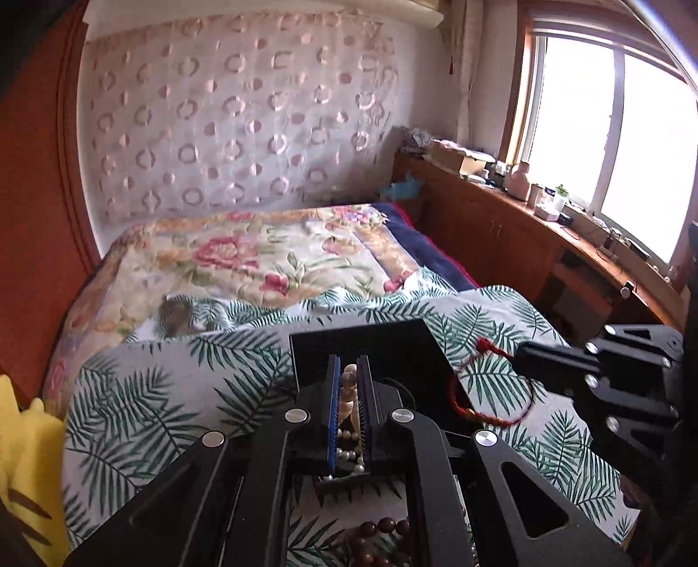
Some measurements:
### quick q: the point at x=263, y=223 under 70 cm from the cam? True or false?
False

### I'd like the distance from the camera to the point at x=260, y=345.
Its depth is about 28.2 cm.

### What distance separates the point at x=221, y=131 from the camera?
Around 141.4 cm.

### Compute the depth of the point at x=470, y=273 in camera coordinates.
That's 156.4 cm.

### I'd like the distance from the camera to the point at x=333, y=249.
About 104.2 cm.

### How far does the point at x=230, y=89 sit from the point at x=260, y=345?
About 185.2 cm apart.

